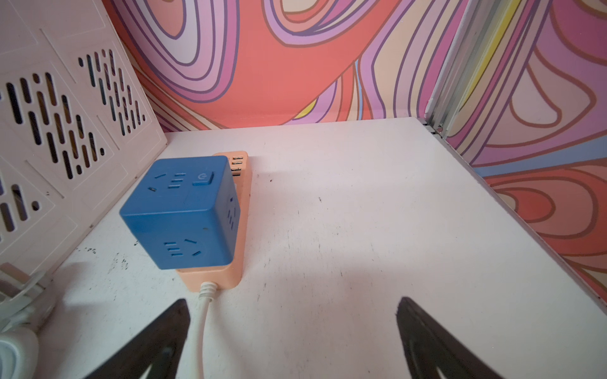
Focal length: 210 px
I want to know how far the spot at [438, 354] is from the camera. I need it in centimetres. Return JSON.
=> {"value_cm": 7.0}
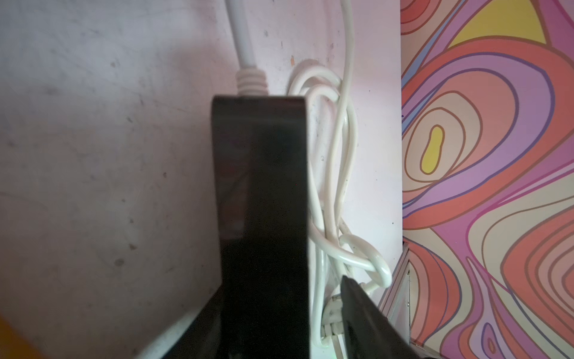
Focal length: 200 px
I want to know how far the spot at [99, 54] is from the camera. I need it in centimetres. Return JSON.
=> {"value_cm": 6.6}
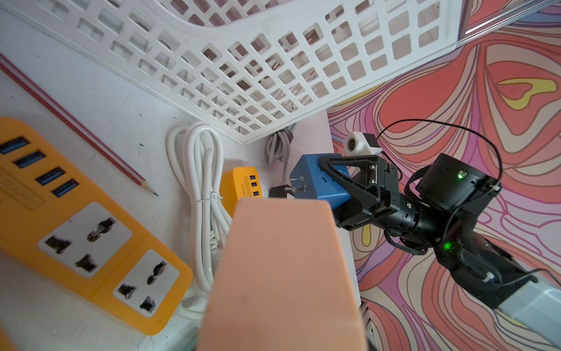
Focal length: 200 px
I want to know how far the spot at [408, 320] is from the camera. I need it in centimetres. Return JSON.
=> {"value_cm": 57.5}
